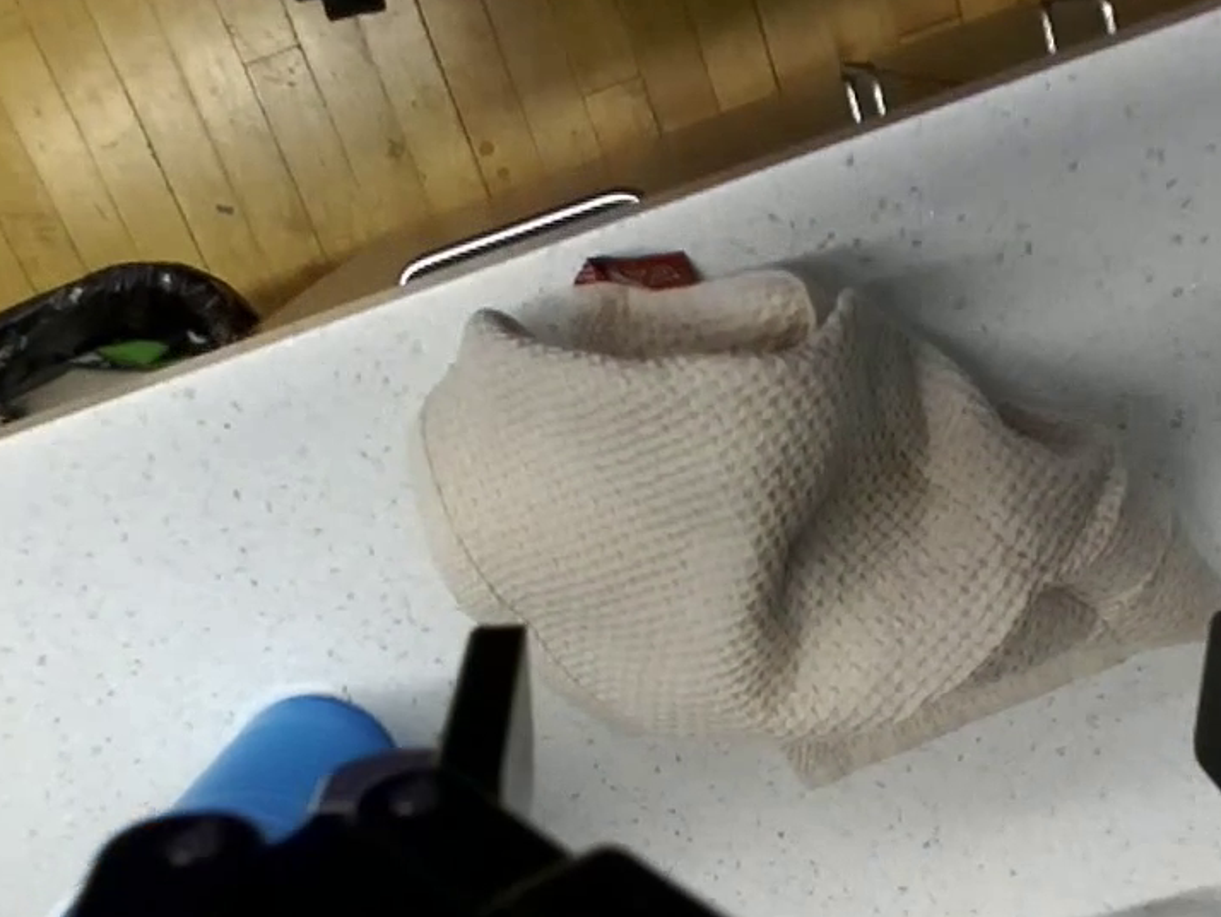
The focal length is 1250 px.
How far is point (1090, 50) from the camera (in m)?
0.345
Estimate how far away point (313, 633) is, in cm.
41.4
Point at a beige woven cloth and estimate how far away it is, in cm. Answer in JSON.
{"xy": [814, 553], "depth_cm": 33.6}
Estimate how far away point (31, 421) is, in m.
0.398
